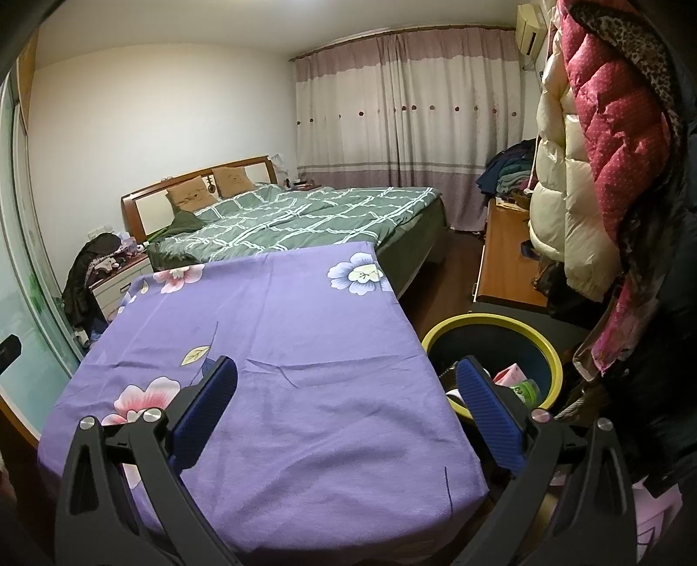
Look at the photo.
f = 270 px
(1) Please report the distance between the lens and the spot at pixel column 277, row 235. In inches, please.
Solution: 54.2 in
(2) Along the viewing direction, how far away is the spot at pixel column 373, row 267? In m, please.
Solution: 0.517 m
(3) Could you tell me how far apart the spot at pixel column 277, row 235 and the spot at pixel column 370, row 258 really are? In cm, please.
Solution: 95.1 cm
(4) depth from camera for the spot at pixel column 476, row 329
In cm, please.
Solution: 44.3 cm
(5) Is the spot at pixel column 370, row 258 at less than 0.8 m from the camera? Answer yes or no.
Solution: Yes
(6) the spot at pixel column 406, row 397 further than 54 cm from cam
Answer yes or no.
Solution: No
